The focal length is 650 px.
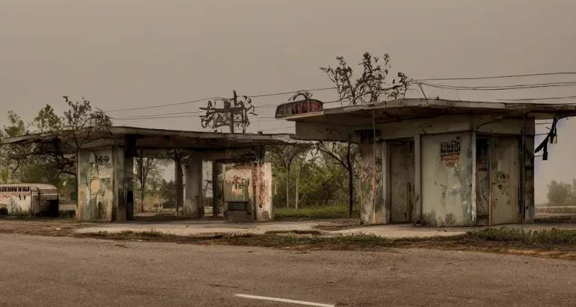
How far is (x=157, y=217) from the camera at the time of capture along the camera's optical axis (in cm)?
3414

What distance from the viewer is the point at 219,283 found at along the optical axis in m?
8.89

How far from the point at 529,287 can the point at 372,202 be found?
1515 centimetres

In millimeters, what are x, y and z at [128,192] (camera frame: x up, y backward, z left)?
(-1735, -28721, 7130)

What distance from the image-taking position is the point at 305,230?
19519mm

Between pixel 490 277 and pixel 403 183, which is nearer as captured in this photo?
pixel 490 277

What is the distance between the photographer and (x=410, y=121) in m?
21.7

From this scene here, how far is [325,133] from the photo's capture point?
24.0 metres

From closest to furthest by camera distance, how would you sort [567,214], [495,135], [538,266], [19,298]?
[19,298] → [538,266] → [495,135] → [567,214]

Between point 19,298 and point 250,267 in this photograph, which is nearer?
point 19,298

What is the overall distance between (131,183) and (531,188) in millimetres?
16606

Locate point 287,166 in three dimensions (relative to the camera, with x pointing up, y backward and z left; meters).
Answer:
(-0.80, -40.78, 0.05)

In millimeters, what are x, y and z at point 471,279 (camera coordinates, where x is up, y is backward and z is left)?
(-1743, -8979, -2545)

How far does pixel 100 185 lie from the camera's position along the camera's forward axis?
28.7 metres

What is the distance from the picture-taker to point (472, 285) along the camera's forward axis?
8.40 m

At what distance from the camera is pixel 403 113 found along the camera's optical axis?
20.5 m

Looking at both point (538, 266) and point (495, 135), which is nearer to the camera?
point (538, 266)

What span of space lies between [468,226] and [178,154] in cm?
1862

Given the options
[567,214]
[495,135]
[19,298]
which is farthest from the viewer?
[567,214]

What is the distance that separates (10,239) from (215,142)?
1537cm

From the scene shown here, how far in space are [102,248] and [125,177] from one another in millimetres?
14275

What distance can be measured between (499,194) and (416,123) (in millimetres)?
3505

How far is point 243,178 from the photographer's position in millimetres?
28221
